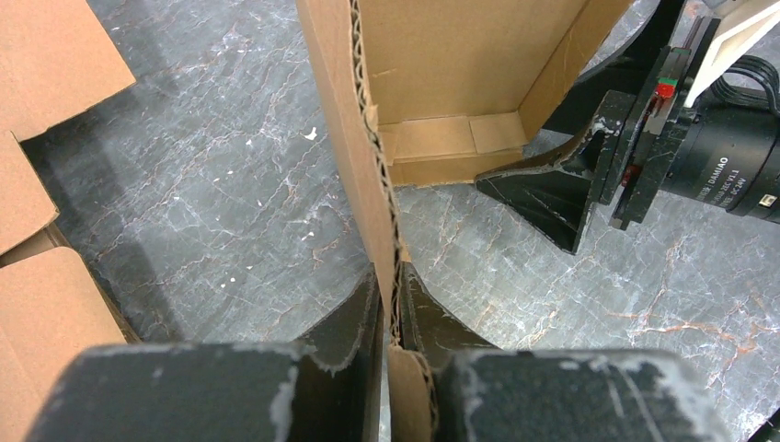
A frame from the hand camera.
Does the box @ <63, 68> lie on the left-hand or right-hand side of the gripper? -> Left.
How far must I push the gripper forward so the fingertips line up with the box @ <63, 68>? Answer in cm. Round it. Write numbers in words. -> Fourteen centimetres.
